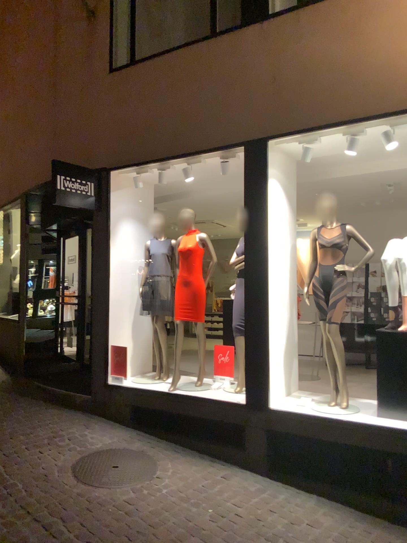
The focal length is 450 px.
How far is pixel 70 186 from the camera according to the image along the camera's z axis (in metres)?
4.89

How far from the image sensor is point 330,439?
3600mm

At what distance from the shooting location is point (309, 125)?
380cm

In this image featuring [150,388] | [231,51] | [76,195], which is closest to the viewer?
[231,51]

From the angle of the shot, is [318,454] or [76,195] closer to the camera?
[318,454]

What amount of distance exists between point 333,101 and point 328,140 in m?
0.34

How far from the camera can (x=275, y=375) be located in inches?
161

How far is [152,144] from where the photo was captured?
4.72 m

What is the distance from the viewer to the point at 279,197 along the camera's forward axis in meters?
4.25

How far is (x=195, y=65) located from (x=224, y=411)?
11.0 ft

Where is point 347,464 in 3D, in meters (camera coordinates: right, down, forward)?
(1.13, 1.55, 3.52)

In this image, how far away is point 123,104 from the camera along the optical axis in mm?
4906

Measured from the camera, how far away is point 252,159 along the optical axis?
13.9 feet

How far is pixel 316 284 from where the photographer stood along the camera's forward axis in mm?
4055

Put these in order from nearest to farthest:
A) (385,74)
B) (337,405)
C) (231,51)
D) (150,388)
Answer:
(385,74), (337,405), (231,51), (150,388)

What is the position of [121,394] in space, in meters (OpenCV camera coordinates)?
(-0.87, 1.37, 4.78)

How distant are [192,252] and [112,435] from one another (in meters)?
1.97

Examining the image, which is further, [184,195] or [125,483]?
[184,195]

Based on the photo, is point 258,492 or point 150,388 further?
point 150,388

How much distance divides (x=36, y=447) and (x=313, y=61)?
410cm

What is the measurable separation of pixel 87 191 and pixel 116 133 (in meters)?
0.71

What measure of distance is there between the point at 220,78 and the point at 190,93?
0.35 metres

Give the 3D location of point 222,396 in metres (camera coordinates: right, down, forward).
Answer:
(0.19, 1.22, 4.20)
